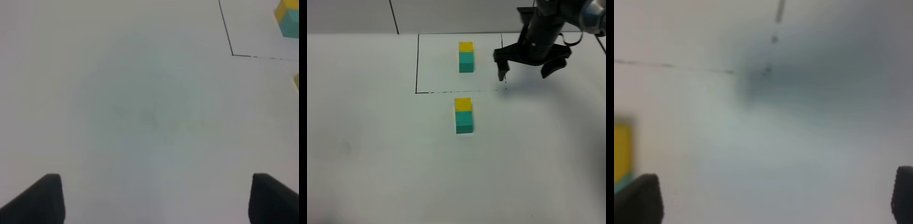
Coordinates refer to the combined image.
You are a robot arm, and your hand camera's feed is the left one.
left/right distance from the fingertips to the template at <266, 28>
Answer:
Right by 19.3 centimeters.
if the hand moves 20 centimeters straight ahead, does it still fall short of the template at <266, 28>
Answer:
Yes.
